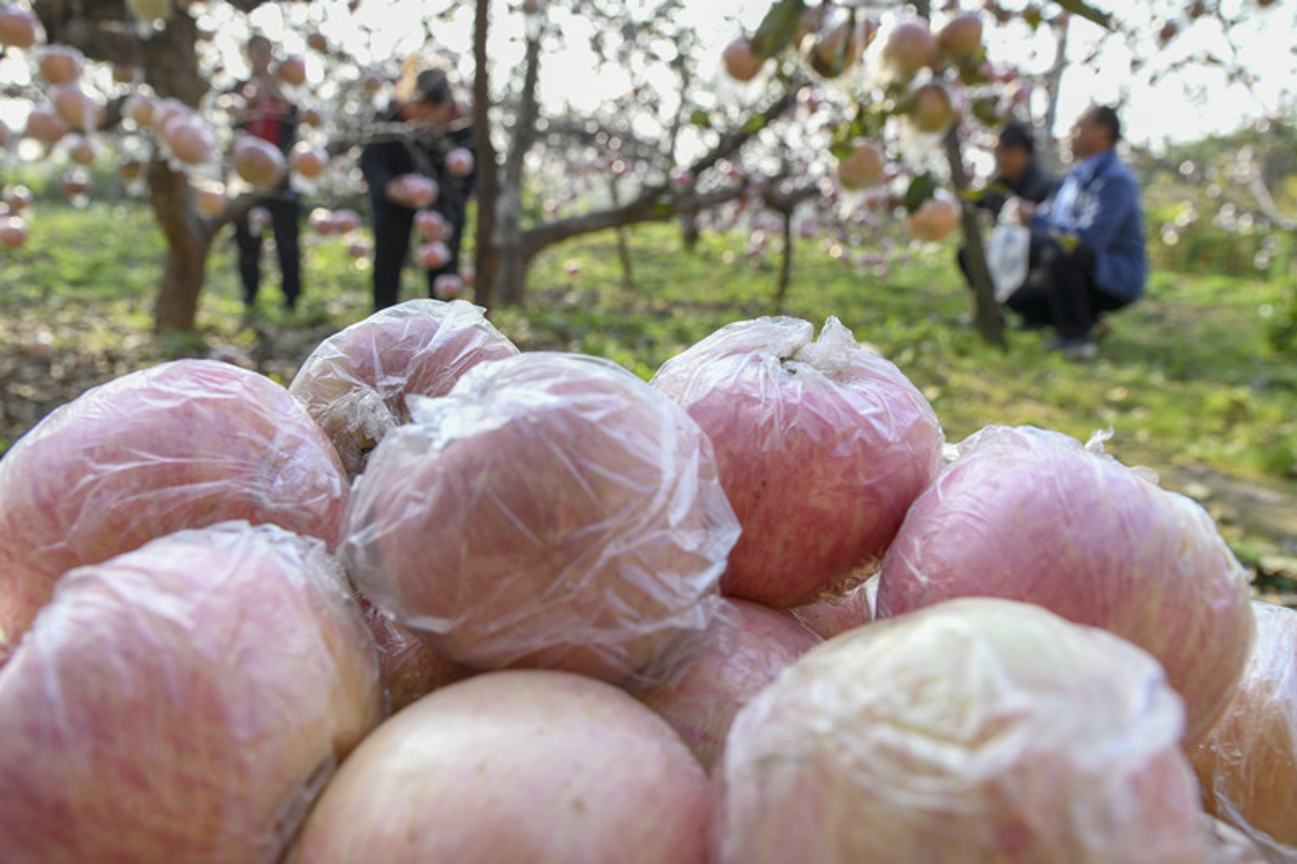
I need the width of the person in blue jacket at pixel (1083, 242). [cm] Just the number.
48.6

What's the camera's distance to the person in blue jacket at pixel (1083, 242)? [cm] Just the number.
467.5

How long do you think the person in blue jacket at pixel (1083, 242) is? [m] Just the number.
1.055

